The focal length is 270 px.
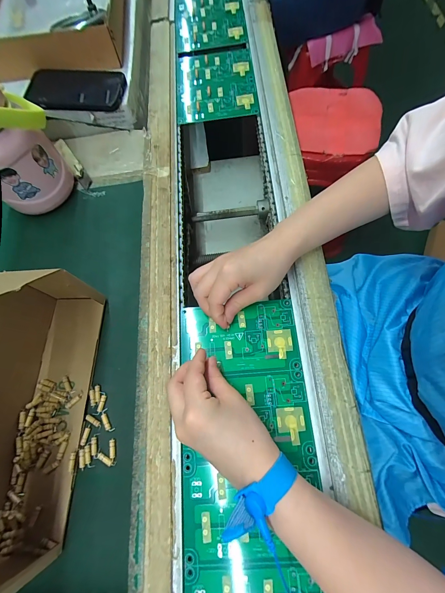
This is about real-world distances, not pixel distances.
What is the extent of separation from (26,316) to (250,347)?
10.55 inches

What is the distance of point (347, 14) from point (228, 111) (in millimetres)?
778

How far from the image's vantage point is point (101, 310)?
1.093ft

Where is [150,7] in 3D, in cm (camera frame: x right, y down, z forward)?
(-16.3, -65.4, 61.9)

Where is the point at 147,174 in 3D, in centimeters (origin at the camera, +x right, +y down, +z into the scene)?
(-11.1, -18.1, 40.5)

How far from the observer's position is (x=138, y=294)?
1.122 ft

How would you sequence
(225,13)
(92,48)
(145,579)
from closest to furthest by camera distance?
(145,579) < (92,48) < (225,13)

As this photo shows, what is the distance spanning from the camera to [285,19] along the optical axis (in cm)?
84.5

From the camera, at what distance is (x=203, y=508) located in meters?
0.270

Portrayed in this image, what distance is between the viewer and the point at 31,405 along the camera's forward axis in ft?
0.968

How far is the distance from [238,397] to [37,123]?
39.4 centimetres

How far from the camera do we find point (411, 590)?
198mm

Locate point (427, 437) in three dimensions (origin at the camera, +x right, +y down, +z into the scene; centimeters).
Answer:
(26.5, 18.3, 35.4)

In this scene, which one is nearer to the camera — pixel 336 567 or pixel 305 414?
pixel 336 567

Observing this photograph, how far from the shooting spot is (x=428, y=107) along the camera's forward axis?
0.300 meters

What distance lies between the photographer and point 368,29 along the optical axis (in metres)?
0.867

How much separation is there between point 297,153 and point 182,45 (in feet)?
1.152

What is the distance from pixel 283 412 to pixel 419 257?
0.361 m

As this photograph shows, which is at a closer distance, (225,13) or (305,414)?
(305,414)

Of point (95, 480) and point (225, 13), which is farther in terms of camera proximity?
point (225, 13)

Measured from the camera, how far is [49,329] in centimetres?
33.4

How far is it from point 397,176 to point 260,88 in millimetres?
286

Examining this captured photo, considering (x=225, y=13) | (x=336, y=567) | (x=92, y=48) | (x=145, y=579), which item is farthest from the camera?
(x=225, y=13)
